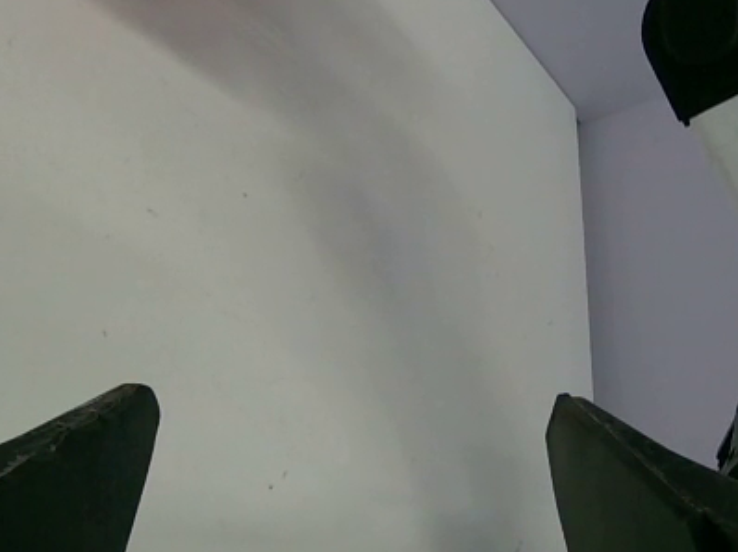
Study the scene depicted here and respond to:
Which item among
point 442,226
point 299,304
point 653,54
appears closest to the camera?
point 653,54

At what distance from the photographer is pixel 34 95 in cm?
36.6

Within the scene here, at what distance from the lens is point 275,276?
48.1 cm

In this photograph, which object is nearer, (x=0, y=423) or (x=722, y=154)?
(x=0, y=423)

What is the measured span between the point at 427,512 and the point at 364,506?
0.08 m

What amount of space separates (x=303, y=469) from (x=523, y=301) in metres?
0.40

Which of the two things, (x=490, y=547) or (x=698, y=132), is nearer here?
(x=698, y=132)

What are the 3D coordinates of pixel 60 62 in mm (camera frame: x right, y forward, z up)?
(-159, 382, 110)

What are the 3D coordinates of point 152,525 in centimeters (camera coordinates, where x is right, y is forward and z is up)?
(-11.1, 36.7, -12.8)

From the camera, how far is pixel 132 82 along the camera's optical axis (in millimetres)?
417

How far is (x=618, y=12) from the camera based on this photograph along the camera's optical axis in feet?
2.95

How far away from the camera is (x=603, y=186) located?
1.05 meters

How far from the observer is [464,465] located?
62.5 centimetres

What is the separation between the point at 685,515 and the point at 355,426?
0.44 metres

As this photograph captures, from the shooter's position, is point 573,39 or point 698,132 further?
point 573,39

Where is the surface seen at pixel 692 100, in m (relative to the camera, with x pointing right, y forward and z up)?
(0.158, 0.357, 0.085)

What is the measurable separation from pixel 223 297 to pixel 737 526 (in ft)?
1.26

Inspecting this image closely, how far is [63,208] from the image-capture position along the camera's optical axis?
0.37m

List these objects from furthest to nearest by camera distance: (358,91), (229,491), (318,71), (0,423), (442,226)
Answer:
(442,226), (358,91), (318,71), (229,491), (0,423)

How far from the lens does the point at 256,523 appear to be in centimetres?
42.3

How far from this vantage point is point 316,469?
1.554 feet

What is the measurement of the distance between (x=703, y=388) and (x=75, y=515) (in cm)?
89.5

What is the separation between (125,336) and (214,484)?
9.8 cm
